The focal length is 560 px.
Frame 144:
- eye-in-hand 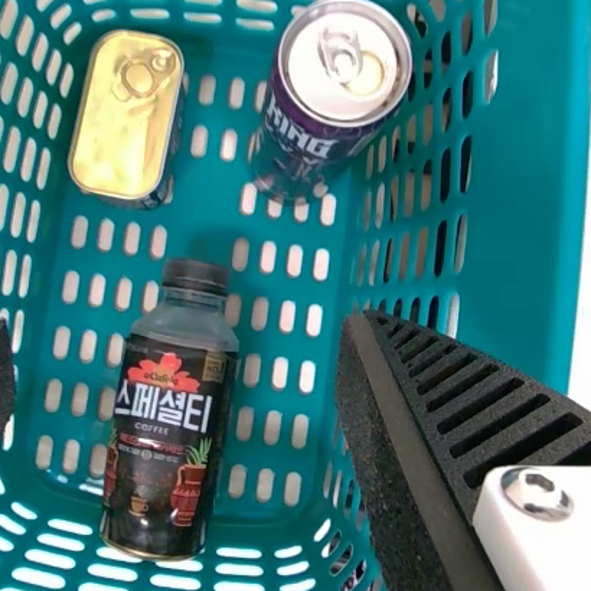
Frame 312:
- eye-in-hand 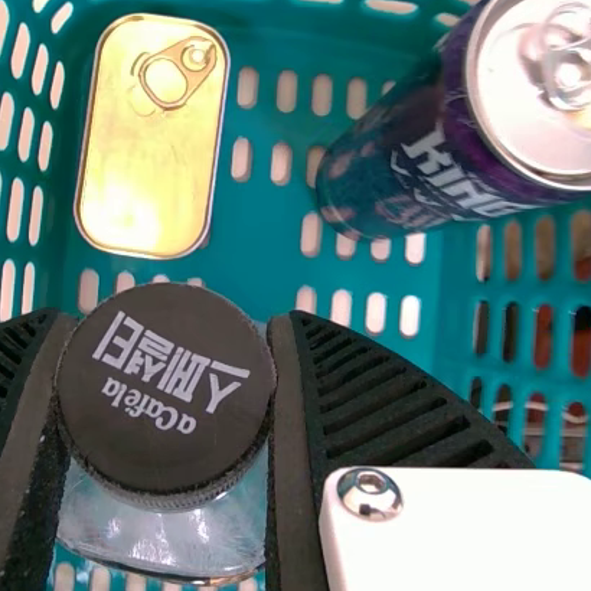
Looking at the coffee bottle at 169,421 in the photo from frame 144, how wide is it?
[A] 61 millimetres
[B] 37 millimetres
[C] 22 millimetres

A

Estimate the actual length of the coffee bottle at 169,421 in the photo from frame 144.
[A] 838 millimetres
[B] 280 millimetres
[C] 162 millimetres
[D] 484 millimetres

C

